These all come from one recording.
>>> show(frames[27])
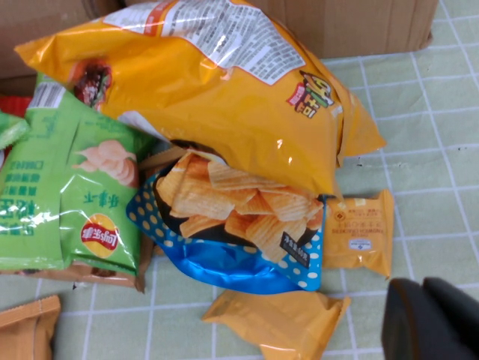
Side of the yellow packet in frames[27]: right.
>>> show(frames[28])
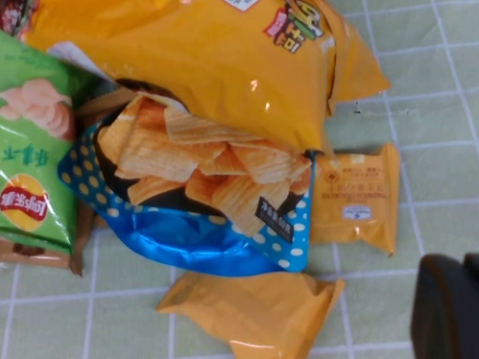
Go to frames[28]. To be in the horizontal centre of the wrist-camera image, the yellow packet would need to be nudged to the left.
